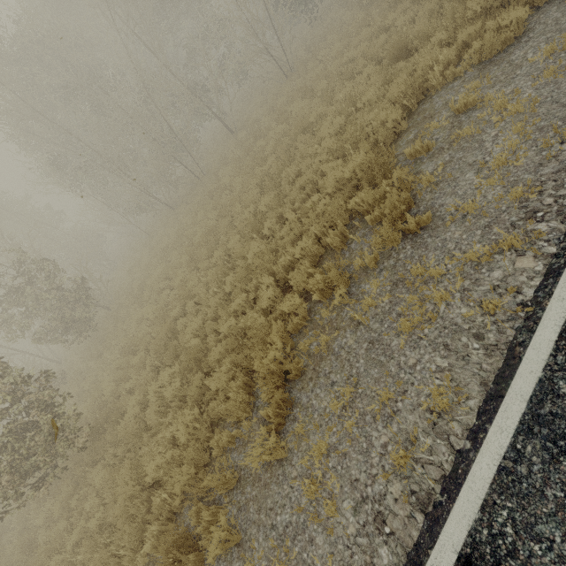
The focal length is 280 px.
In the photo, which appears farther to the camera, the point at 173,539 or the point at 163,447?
the point at 163,447

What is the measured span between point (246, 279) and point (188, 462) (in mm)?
4199

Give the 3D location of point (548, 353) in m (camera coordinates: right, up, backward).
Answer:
(2.48, -0.66, -2.64)

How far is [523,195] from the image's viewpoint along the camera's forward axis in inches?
147

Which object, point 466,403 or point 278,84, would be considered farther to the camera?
point 278,84

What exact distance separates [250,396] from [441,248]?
4.06 meters

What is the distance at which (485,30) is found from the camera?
6090 mm

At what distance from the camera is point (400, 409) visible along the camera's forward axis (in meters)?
3.42

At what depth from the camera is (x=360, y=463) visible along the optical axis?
3.41 meters

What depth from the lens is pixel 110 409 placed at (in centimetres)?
927

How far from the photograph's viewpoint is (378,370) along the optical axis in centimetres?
387

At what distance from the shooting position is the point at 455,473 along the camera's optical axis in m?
2.71

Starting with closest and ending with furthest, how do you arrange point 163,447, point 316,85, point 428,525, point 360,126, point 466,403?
point 428,525, point 466,403, point 163,447, point 360,126, point 316,85

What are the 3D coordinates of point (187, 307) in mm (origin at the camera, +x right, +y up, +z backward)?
(-3163, -809, -9414)

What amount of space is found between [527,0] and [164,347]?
465 inches

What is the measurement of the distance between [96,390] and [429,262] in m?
12.4

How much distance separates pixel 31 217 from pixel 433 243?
94.5 ft

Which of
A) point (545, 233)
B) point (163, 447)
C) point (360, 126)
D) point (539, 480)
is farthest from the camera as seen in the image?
point (360, 126)

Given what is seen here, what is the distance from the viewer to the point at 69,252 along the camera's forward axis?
962 inches

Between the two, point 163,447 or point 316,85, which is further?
point 316,85

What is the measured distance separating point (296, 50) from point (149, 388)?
22.8 meters

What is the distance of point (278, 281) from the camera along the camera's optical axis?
22.4ft

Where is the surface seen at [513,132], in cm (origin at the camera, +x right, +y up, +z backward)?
(353, 231, -434)
